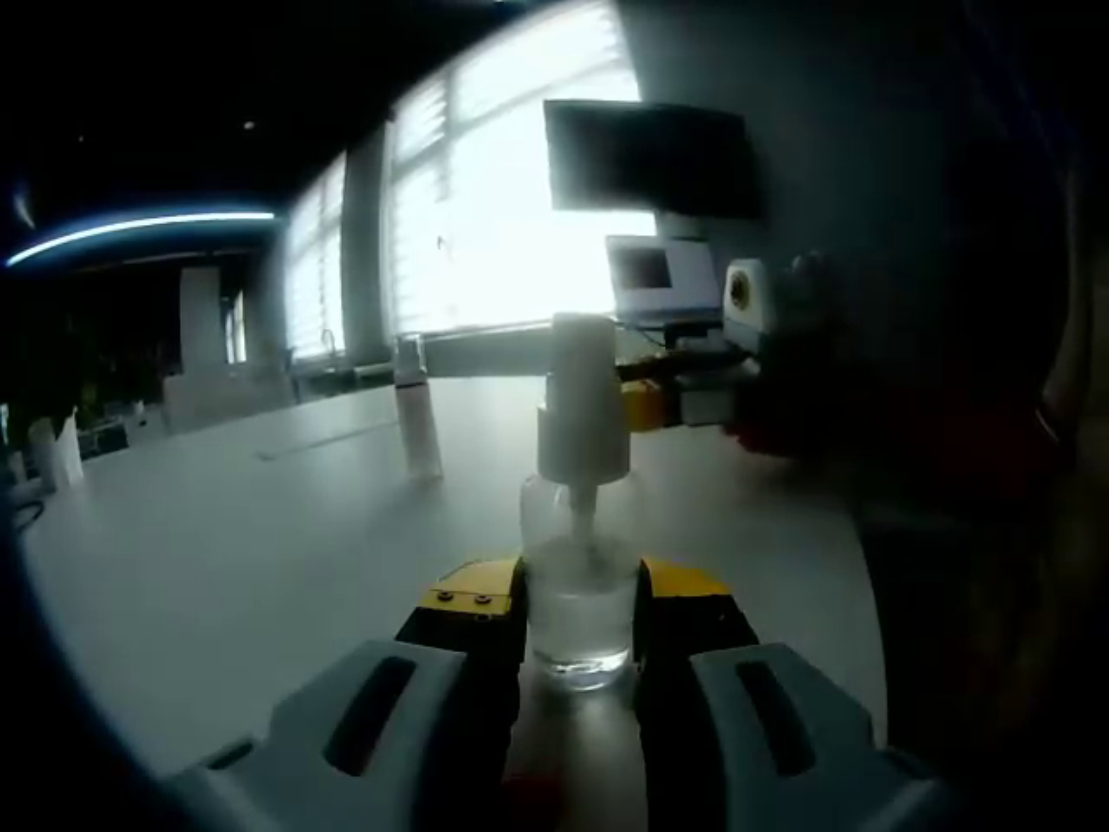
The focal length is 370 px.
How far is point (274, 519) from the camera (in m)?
0.215
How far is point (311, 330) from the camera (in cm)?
269.2
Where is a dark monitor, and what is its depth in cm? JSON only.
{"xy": [655, 156], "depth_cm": 80.6}
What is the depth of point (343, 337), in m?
2.323
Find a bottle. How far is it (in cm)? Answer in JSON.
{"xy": [579, 510], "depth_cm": 8.3}
